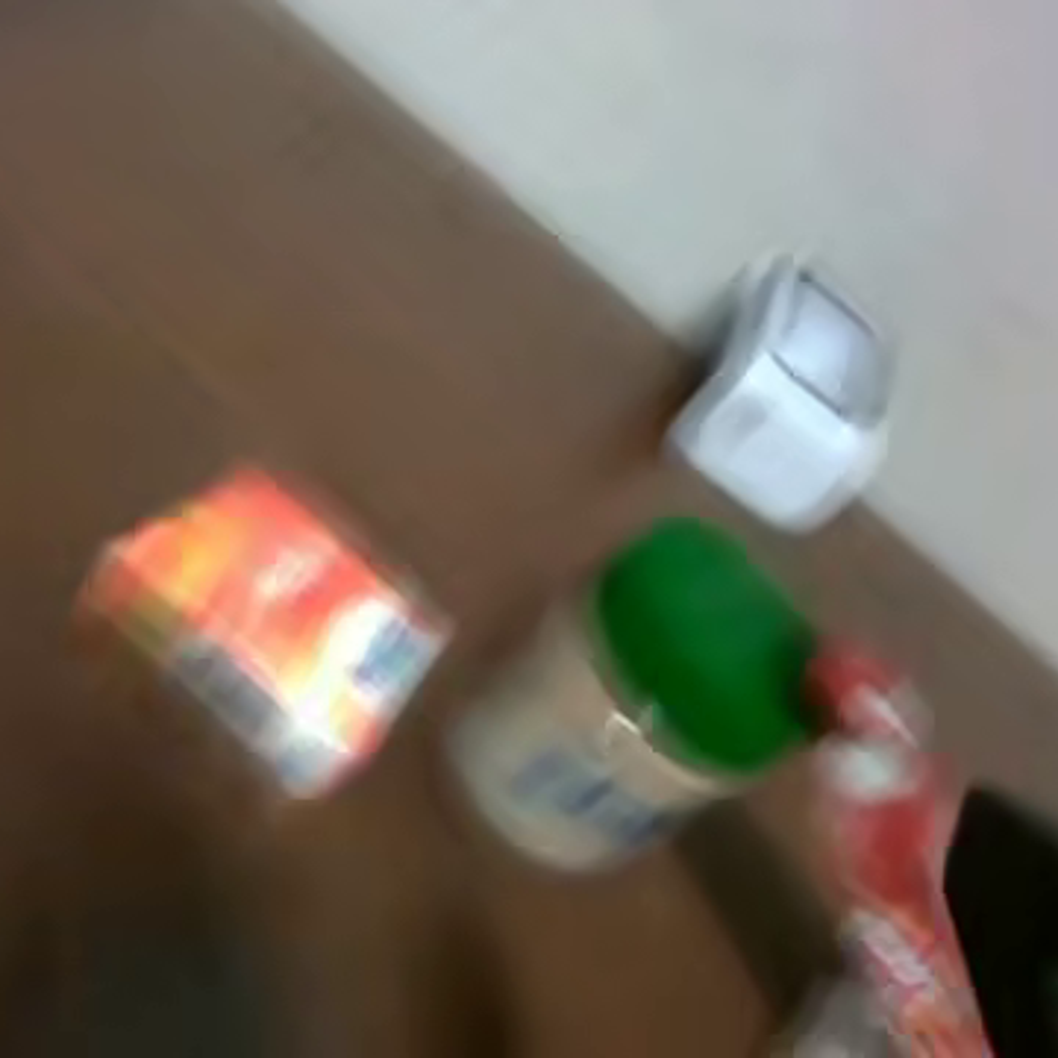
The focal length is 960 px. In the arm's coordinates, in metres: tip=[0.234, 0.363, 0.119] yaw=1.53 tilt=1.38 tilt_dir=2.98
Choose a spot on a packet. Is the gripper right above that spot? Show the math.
Packet: pixel (271, 624)
Where the gripper would land: below the picture
Gap right in the picture ≈ -0.001 m
Gap up in the picture ≈ 0.112 m
Picture right, in the arm's axes = (cos(yaw), sin(yaw)) = (cos(1.53), sin(1.53)) = (0.041, 0.999)
Picture up, in the arm's axes = (-sin(yaw), cos(yaw)) = (-0.999, 0.041)
Move = gap right × picture right + gap up × picture up = -0.001 × (0.041, 0.999) + 0.112 × (-0.999, 0.041) = (-0.112, 0.004) m
Goal = tip + move = (0.234, 0.363) + (-0.112, 0.004) = (0.122, 0.367) m
Length of the move = √((-0.112)² + 0.004²) = 0.112 m
Lined up (within 0.02 m)? 0.112 ≥ 0.02, so no
